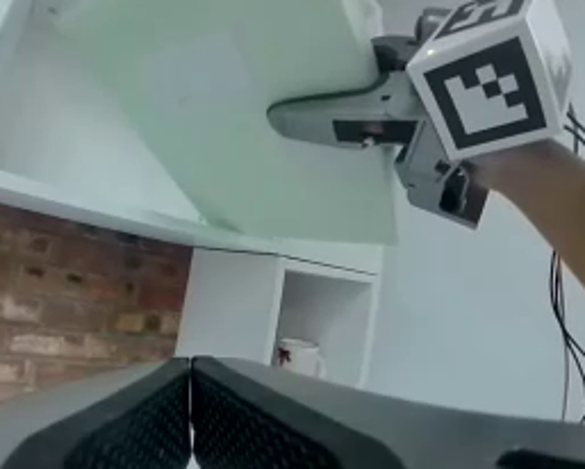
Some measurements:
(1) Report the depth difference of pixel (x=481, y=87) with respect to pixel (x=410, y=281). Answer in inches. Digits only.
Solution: -30.5
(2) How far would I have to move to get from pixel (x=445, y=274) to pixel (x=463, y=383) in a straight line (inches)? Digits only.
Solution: 10.4
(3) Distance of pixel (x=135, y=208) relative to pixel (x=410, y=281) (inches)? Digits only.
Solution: 31.0
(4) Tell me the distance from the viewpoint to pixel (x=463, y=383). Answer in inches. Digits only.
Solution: 31.5
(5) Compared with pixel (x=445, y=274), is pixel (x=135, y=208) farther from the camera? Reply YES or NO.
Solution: NO
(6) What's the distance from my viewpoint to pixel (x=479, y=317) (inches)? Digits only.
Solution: 32.1
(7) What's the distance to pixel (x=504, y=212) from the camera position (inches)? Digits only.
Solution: 32.5
